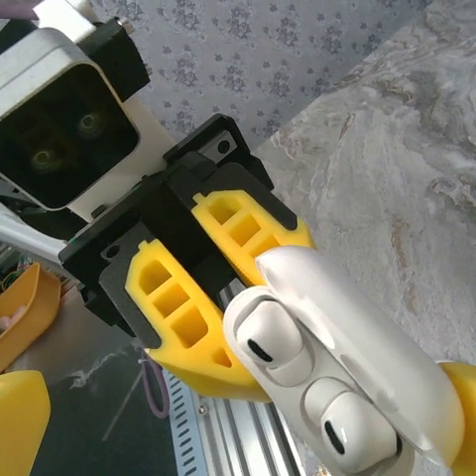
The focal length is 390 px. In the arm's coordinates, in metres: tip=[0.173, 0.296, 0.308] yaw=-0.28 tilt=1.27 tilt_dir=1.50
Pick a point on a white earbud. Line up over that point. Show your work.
White earbud: at (358, 435)
Spot straight below the gripper: (253, 394)
Gap right in the image ≈ 0.024 m
Gap up in the image ≈ -0.013 m
Image right, in the arm's axes = (cos(yaw), sin(yaw)) = (cos(-0.28), sin(-0.28)) = (0.961, -0.276)
Image up, in the arm's axes = (-sin(yaw), cos(yaw)) = (0.276, 0.961)
Move = gap right * image right + gap up * image up = 0.024 * (0.961, -0.276) + (-0.013) * (0.276, 0.961) = (0.019, -0.019) m
Target = tip + move = (0.173, 0.296) + (0.019, -0.019) = (0.192, 0.277) m
Distance to move = sqrt(0.019^2 + (-0.019)^2) = 0.027 m
Already lined up (within 0.02 m)? 0.027 >= 0.02, so no
